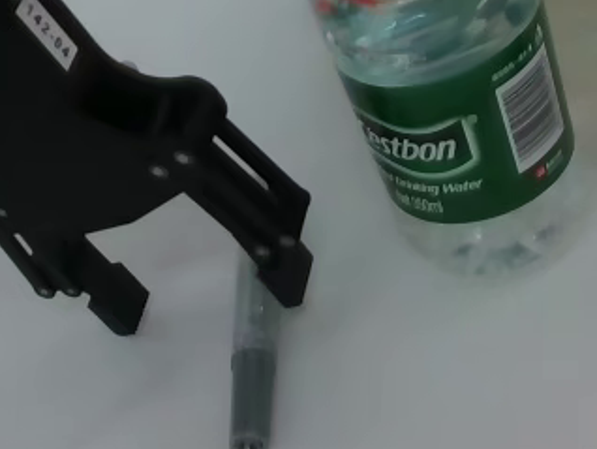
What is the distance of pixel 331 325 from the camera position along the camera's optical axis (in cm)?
34.8

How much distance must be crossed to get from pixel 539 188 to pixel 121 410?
146 mm

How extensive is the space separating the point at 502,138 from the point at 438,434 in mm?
81

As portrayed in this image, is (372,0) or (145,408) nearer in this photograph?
(372,0)

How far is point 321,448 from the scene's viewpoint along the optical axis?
31.7cm

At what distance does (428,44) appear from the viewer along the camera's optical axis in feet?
0.918

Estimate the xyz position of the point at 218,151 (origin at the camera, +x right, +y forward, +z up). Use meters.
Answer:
(-0.022, 0.311, 0.020)

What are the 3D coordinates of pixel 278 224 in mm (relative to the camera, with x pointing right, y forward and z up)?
(-6, 331, 0)

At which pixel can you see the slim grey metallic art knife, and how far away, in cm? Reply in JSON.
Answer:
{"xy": [252, 369], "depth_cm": 33.6}

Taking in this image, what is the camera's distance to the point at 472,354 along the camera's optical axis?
32.2cm

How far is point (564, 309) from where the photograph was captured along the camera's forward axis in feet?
1.054

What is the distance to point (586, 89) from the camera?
0.380 meters

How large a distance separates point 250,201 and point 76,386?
0.098m

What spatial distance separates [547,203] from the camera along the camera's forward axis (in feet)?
1.036

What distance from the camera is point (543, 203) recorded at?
1.034 ft

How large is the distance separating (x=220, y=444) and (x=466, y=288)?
0.283 feet

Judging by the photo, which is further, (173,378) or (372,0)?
(173,378)
